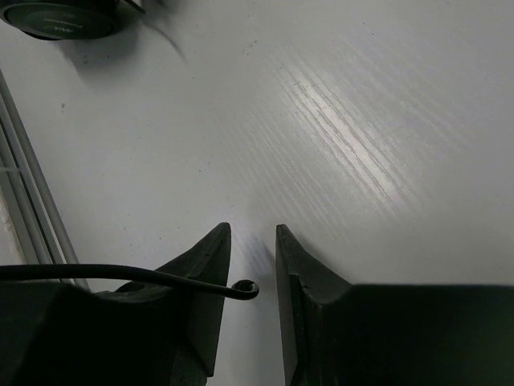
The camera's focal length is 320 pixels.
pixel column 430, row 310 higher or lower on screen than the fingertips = lower
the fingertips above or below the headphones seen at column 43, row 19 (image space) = below
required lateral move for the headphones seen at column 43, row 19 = left
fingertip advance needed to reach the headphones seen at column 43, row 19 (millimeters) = 127
